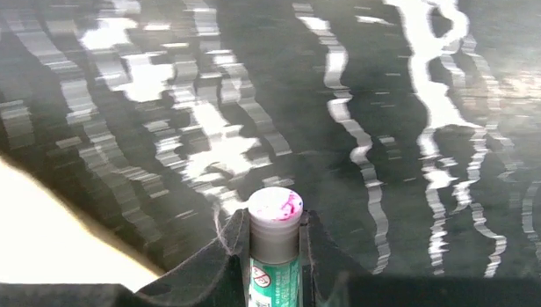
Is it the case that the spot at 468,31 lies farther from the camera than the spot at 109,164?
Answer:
no
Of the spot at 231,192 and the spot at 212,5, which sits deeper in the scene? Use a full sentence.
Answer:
Of the spot at 231,192 and the spot at 212,5, the more remote from the camera is the spot at 231,192.
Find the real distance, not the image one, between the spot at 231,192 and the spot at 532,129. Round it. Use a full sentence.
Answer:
The straight-line distance between the spot at 231,192 and the spot at 532,129 is 14 centimeters.
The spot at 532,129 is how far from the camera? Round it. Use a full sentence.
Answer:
From the lens, the spot at 532,129 is about 14 centimeters away.
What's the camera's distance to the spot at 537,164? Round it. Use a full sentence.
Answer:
In camera coordinates, the spot at 537,164 has a depth of 15 centimeters.
